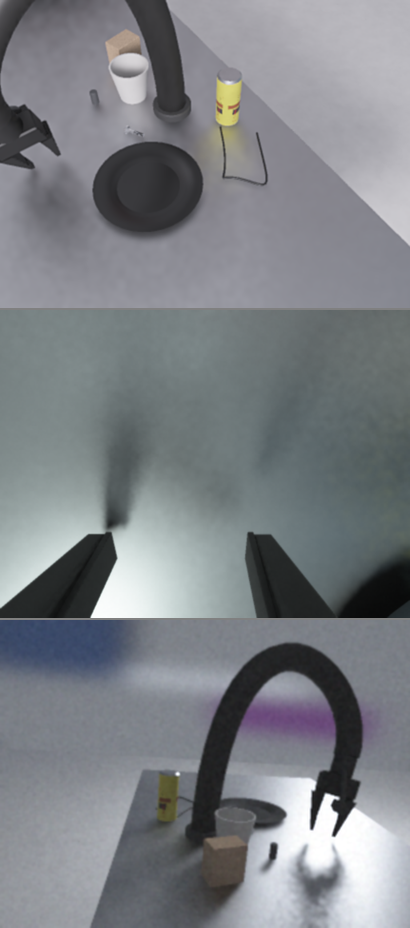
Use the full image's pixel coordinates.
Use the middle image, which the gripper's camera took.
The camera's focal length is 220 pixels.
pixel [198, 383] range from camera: 0.090 metres
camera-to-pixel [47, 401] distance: 0.080 metres
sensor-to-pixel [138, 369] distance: 0.084 metres
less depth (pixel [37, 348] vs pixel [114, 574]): pixel [37, 348]
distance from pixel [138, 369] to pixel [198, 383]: 0.024 metres
